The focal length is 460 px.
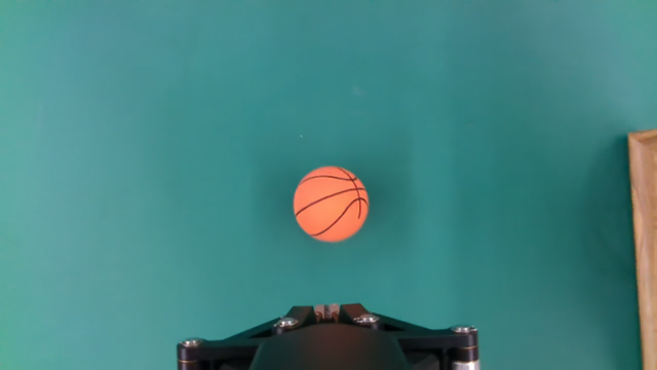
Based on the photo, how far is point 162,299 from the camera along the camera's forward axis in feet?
1.388

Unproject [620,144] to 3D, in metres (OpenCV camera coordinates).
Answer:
(0.250, -0.041, 0.404)

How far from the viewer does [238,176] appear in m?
0.415

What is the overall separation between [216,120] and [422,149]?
18.5 cm

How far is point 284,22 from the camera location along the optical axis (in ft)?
1.330

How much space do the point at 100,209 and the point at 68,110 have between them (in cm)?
9.2

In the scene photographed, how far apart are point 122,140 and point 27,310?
18.2 cm

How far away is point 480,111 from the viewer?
0.406 m

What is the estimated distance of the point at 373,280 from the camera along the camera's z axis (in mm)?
418

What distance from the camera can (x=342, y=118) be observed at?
16.11 inches

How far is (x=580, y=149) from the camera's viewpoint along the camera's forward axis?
1.329ft

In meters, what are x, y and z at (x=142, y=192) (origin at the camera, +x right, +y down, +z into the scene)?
(-0.171, 0.001, 0.418)

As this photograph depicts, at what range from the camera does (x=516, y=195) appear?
0.409 meters

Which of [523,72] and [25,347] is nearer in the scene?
[523,72]

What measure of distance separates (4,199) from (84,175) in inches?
3.10

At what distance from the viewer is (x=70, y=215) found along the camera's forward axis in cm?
42.1

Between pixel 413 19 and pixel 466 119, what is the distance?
99 millimetres

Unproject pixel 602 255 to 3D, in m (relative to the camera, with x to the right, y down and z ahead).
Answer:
(0.238, 0.056, 0.410)

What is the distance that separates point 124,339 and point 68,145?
183 millimetres
